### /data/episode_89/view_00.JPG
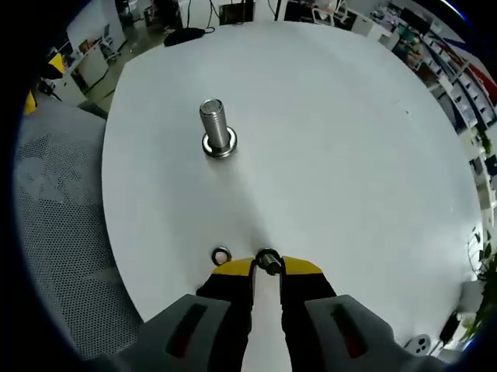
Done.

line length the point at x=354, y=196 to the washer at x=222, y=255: 15.3 cm
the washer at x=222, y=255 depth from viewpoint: 13.9 cm
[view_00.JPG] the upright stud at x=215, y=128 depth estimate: 12.4 cm
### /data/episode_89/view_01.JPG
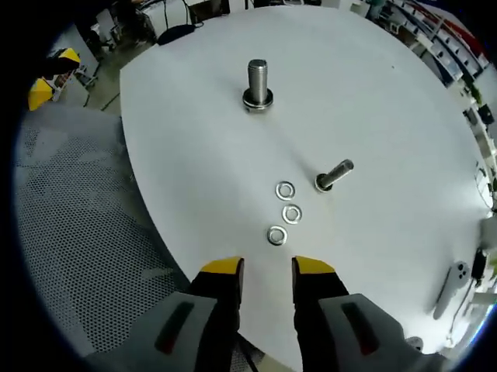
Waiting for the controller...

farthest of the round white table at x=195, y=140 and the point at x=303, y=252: The round white table at x=195, y=140
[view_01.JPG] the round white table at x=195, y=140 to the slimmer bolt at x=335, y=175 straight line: 15.1 cm
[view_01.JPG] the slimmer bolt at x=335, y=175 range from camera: 12.5 cm
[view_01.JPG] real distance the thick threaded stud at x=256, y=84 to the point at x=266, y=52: 15.0 cm
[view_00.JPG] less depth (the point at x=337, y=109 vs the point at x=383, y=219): The point at x=383, y=219
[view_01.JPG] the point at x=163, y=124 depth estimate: 18.2 cm
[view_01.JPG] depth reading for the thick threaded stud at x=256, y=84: 14.3 cm
